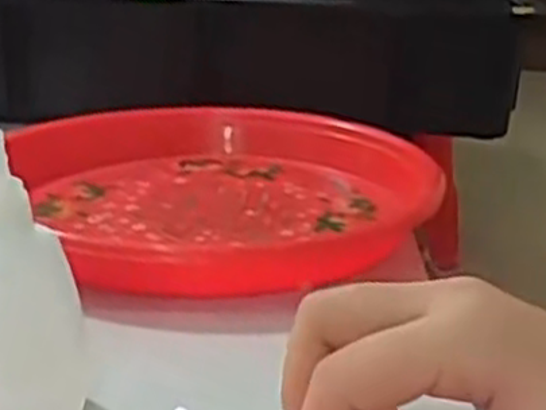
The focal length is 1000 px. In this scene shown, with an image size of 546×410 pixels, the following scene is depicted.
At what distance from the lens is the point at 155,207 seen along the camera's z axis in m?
0.516

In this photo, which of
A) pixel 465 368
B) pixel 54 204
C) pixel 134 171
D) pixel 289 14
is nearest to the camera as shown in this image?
pixel 465 368

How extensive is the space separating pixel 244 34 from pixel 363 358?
0.397 meters

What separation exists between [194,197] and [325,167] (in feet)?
0.293

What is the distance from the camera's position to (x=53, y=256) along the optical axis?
31.7 cm

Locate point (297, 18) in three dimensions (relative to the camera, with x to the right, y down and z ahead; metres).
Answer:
(0.015, -0.118, 0.631)

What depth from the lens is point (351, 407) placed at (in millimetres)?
259

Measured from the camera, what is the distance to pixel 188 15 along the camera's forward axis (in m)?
0.608

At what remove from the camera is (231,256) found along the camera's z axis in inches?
16.09

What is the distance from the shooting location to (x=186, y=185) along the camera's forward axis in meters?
0.548

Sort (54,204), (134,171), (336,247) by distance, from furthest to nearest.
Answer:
(134,171) → (54,204) → (336,247)

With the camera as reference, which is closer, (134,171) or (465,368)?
(465,368)

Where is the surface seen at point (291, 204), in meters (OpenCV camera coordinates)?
(0.010, 0.000, 0.528)

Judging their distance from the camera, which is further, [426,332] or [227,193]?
[227,193]

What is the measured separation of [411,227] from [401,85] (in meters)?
0.215

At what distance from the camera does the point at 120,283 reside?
0.418 meters

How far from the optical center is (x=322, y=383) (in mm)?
263

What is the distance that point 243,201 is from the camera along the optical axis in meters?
0.529

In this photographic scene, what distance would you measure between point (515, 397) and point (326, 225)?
0.252 metres

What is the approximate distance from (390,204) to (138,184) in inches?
5.46

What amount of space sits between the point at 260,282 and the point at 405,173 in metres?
0.137

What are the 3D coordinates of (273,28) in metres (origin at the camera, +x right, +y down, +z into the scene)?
(0.000, -0.111, 0.632)

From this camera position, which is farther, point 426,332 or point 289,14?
point 289,14
